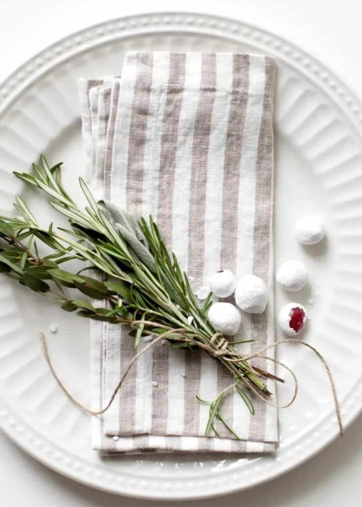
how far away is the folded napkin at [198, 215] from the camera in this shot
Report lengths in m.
0.468 metres.
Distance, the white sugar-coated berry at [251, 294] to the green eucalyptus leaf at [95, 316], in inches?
3.4 inches.
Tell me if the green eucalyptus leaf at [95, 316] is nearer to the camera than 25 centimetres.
No.
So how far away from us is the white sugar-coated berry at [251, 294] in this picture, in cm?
45.4 centimetres.
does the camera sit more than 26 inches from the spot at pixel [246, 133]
No.
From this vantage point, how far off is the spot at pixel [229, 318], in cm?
45.1 centimetres.
